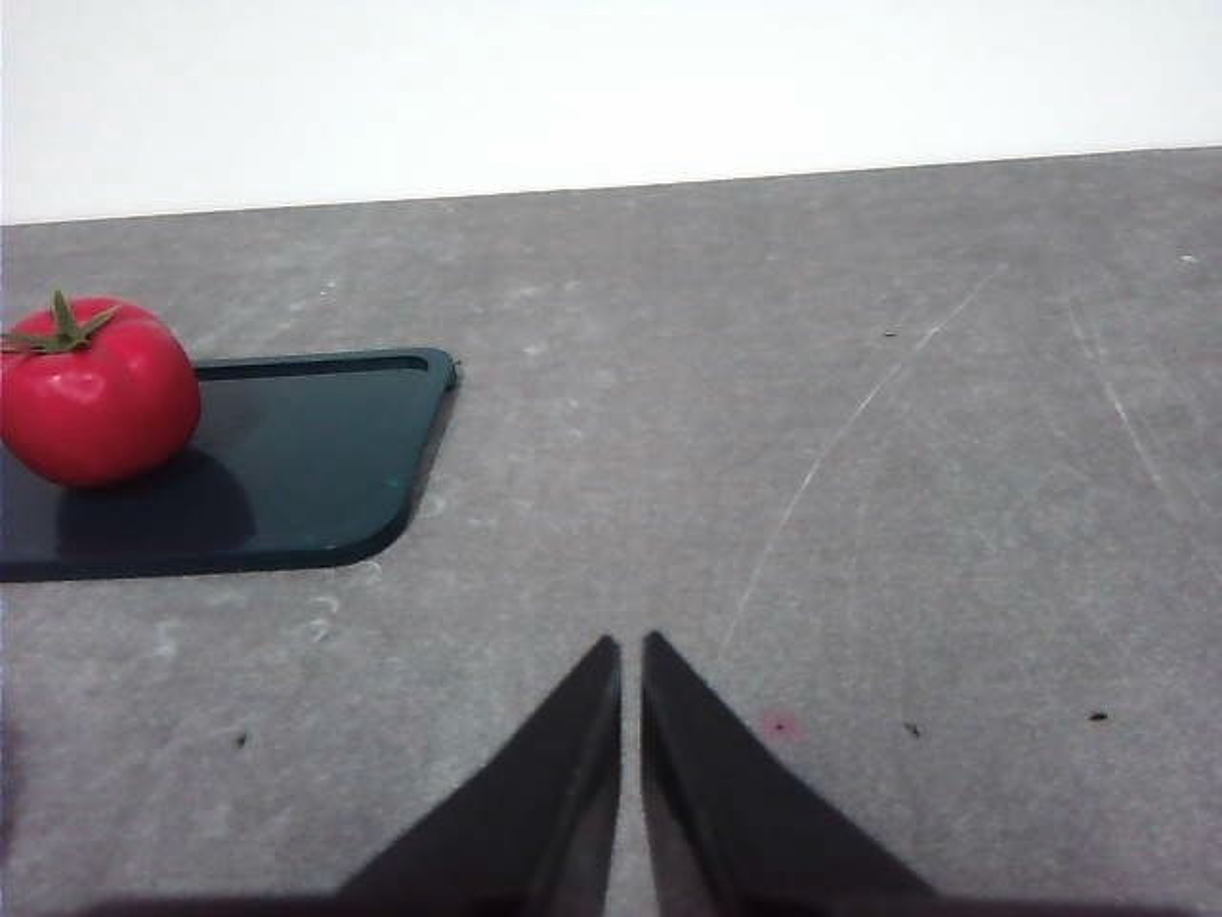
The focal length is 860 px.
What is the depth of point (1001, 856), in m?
0.212
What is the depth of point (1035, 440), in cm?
36.2
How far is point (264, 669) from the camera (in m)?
0.281
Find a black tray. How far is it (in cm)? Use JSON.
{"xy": [289, 480], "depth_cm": 36.2}
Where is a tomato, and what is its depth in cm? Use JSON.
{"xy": [96, 392], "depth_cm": 33.3}
